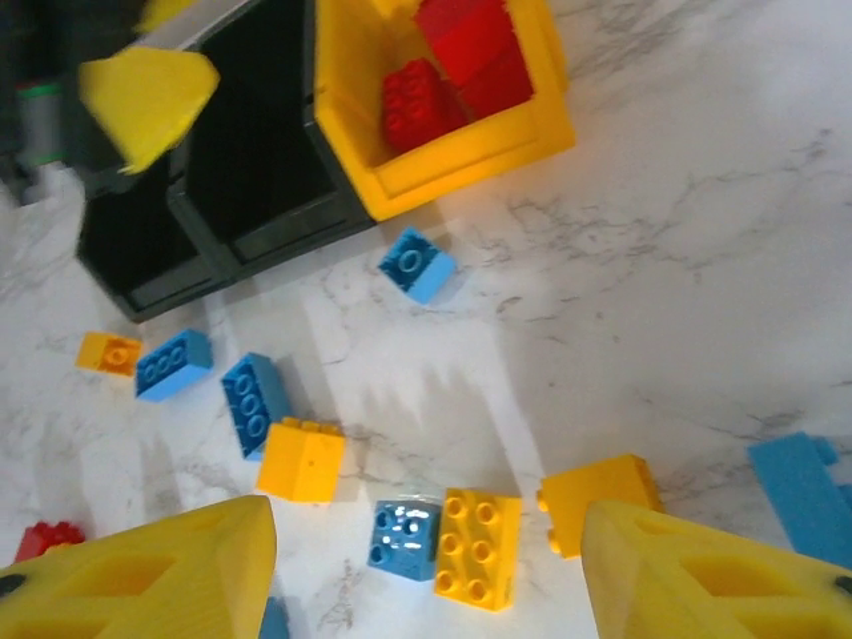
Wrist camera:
Not the length, the width: how wide is the small blue lego at [418, 266]? Report lengths in mm. Around 37 mm
Not the length, the width: how wide is the blocky yellow brick at [302, 455]? Report lengths in mm. Around 43 mm
Not the length, the width: how wide is the yellow lego at [481, 522]? Report lengths in mm. Around 36 mm
Which would the camera see as farther away: the yellow lego at [481, 522] or the blocky yellow brick at [302, 455]? The blocky yellow brick
